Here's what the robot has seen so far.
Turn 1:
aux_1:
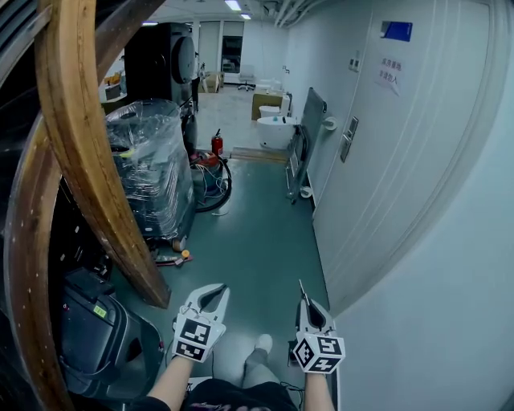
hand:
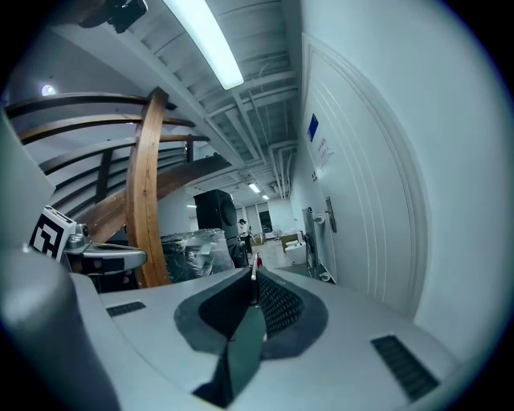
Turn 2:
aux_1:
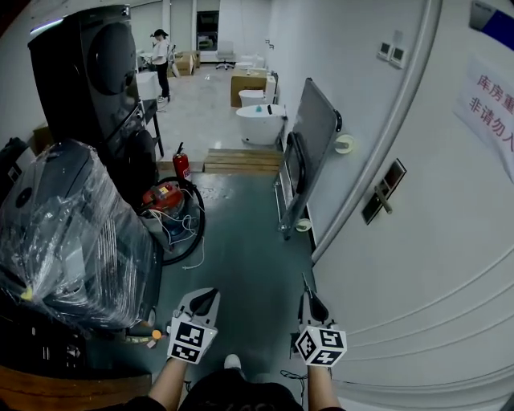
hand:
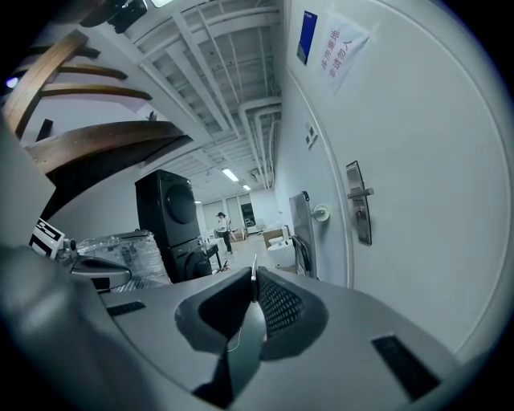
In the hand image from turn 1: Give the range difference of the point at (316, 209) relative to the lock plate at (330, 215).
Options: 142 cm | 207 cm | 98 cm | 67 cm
67 cm
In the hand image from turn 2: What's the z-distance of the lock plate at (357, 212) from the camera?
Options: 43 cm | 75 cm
43 cm
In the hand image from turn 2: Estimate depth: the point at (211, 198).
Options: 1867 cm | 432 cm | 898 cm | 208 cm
432 cm
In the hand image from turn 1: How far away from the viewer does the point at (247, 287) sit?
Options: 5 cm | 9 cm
9 cm
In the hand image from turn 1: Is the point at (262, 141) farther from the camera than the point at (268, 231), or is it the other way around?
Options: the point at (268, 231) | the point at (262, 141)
the point at (268, 231)
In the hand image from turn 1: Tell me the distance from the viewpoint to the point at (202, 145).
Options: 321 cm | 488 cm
321 cm
